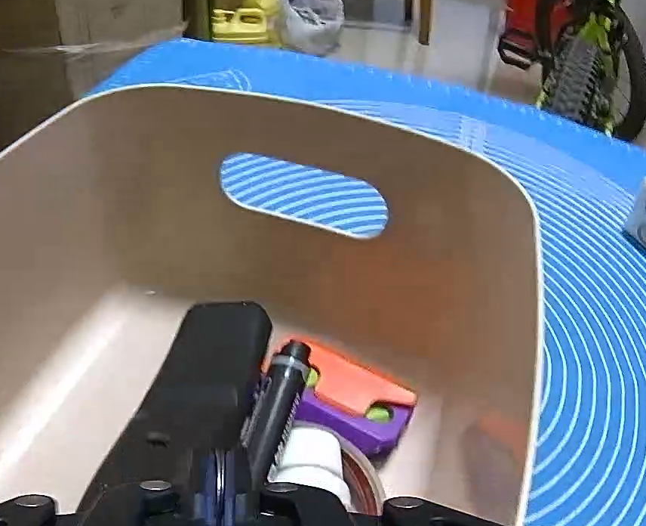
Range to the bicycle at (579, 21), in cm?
87.2
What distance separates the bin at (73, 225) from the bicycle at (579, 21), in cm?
95.1
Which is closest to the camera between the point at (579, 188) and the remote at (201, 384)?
remote at (201, 384)
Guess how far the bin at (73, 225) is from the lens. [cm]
25.0
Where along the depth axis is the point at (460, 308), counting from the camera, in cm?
24.5
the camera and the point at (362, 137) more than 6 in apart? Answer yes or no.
yes
